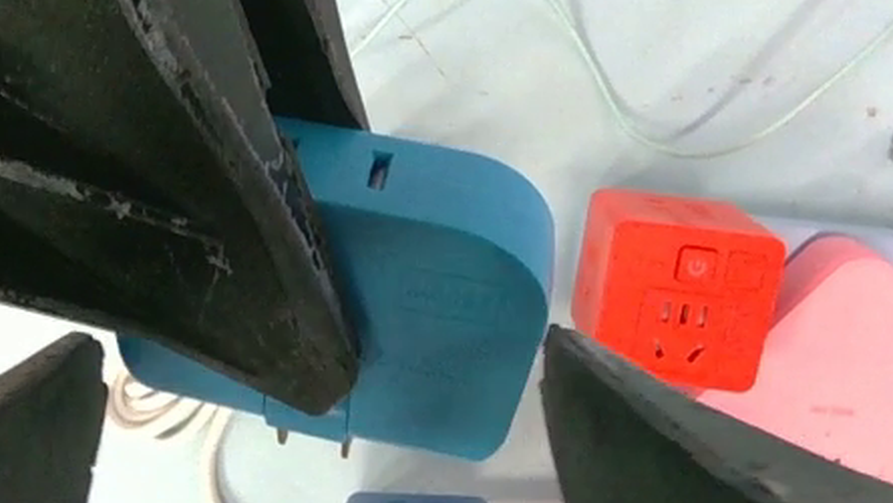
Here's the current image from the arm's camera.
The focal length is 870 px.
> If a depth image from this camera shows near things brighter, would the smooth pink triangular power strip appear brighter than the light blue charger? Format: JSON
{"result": "no"}
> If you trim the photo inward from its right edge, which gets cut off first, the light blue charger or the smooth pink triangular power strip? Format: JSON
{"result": "the smooth pink triangular power strip"}
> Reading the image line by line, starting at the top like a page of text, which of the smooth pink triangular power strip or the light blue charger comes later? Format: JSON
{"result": "the smooth pink triangular power strip"}
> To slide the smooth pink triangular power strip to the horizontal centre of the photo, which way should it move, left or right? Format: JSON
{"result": "left"}
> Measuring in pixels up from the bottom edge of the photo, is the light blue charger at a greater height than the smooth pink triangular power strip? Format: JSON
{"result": "yes"}
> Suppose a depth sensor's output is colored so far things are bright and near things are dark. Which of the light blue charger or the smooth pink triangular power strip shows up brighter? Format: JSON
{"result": "the smooth pink triangular power strip"}
